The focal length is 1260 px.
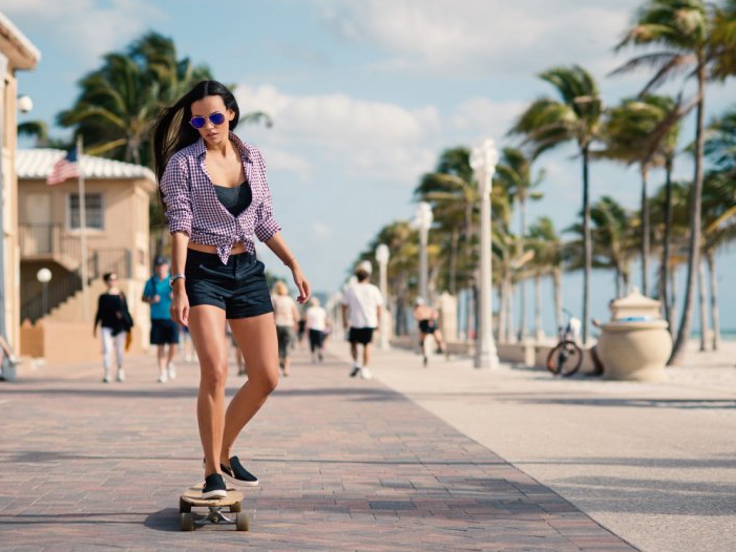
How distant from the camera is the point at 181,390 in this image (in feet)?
56.2

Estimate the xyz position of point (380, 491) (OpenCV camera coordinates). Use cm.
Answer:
(7, 122, 712)

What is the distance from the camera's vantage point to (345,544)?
545 cm

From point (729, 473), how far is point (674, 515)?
1.83 metres

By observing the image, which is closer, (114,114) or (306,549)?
(306,549)

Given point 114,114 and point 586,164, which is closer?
point 586,164

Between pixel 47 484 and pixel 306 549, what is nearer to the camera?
pixel 306 549

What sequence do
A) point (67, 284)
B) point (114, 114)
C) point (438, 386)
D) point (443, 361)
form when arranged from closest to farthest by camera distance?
point (438, 386), point (443, 361), point (67, 284), point (114, 114)

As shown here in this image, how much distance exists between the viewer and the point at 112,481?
7474 millimetres

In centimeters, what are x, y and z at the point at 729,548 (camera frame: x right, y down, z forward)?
(152, 114, 528)

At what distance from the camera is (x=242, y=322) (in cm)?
592

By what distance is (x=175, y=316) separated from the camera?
222 inches

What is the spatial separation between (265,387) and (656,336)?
15.3m

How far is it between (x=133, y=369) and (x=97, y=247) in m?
21.2

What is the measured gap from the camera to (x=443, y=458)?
28.9 ft

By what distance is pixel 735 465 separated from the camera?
8286 mm

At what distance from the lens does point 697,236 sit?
102 ft

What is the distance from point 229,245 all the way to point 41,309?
40.6 metres

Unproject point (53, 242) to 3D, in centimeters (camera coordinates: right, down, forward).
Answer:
(-1137, -120, 4574)

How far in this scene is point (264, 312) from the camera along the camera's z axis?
19.5ft

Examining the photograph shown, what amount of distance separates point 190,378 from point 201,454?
1234cm

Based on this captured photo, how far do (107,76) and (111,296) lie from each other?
138ft

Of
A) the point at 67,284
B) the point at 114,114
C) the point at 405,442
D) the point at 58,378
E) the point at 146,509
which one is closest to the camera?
the point at 146,509
